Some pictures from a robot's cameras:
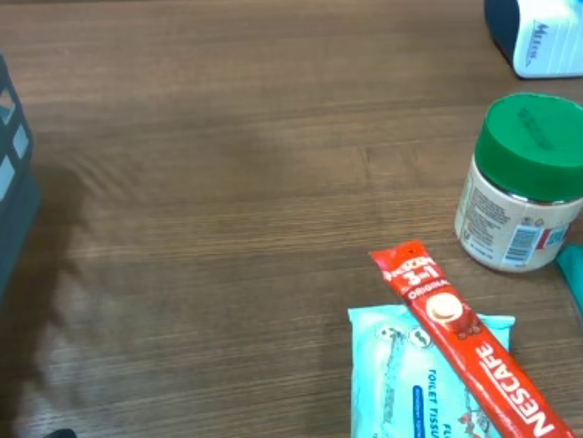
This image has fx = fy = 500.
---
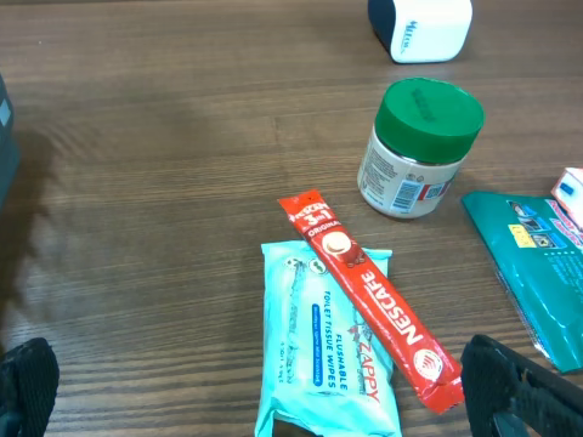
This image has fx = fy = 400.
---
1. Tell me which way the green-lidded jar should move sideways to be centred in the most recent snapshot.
left
